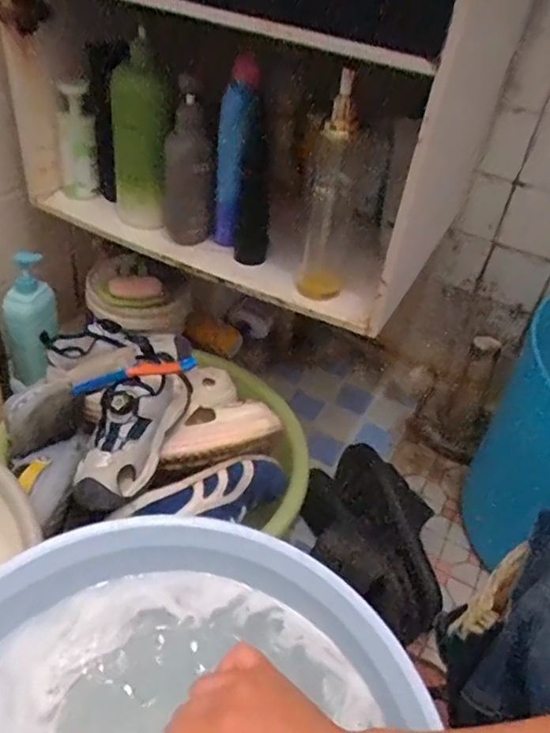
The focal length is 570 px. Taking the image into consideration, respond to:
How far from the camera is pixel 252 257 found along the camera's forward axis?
0.83m

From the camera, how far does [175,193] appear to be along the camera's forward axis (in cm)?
82.3

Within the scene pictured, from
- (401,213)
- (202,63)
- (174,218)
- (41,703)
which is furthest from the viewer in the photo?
(401,213)

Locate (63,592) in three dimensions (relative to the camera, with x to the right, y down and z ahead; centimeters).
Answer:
(-17.7, 18.9, 48.1)

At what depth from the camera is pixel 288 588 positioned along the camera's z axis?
0.49m

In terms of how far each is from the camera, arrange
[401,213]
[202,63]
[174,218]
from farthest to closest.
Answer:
[401,213], [174,218], [202,63]

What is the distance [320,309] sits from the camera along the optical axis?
72.4 cm

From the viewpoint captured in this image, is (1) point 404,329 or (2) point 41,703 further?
(1) point 404,329

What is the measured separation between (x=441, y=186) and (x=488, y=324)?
0.955 feet

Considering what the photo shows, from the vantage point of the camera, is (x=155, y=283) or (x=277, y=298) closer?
(x=277, y=298)

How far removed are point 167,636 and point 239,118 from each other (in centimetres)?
57.5

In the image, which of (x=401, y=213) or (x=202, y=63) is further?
(x=401, y=213)

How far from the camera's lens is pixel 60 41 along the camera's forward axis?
0.75 m

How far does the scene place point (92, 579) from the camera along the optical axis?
48.7 cm

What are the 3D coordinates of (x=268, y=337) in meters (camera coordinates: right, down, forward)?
(-0.014, -0.059, 1.178)

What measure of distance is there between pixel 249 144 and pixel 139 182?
7.98 inches

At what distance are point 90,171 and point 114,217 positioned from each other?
0.276 feet

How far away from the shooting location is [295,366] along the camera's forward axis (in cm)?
116.8

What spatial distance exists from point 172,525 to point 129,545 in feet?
0.13

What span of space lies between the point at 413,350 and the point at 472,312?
15.1 cm

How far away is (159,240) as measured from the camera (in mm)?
840

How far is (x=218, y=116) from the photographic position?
72.0cm

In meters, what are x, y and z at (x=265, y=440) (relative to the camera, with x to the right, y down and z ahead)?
(-0.012, 0.096, 0.746)
